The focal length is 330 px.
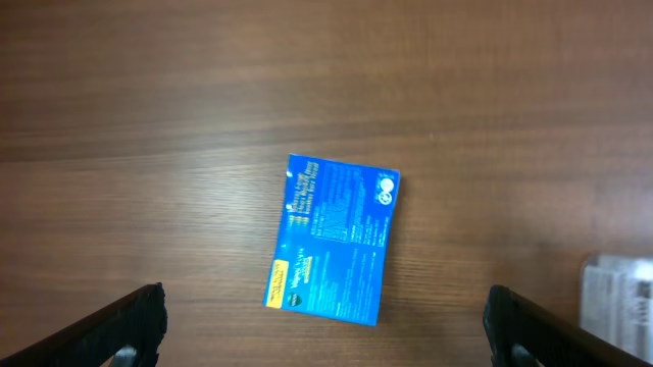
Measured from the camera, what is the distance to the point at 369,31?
0.925ft

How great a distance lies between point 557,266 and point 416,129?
0.151 meters

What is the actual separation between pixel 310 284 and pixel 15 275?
0.258 metres

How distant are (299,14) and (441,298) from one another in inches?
10.39

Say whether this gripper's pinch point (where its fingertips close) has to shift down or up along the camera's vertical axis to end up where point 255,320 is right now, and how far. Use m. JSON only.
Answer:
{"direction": "down", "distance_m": 0.075}

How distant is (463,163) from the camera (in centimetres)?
26.5

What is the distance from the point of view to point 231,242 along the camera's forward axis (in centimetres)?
27.1

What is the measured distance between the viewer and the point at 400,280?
0.259 metres

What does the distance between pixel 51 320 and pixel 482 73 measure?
413 millimetres

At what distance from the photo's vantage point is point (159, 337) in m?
0.093

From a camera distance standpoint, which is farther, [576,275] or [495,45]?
[495,45]

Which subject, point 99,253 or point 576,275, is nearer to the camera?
point 576,275

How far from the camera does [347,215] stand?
236 mm

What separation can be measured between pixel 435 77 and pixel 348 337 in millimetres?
221

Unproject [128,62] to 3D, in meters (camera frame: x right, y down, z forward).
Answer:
(-0.179, -0.109, 0.294)

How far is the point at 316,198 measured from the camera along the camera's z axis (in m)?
0.239

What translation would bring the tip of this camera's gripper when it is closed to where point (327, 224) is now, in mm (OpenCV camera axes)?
(0, -5, 141)

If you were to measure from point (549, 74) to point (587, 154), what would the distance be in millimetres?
71

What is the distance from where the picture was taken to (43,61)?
0.983ft

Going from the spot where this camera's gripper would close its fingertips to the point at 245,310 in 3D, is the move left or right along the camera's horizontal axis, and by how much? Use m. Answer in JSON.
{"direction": "left", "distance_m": 0.065}

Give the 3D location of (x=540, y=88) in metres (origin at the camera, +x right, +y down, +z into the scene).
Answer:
(0.173, -0.078, 0.267)

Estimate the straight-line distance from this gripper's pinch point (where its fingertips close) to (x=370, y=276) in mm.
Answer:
143

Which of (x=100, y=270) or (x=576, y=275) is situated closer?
(x=576, y=275)

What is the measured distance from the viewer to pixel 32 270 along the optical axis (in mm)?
279

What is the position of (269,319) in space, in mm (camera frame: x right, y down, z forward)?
(-46, 108, 263)
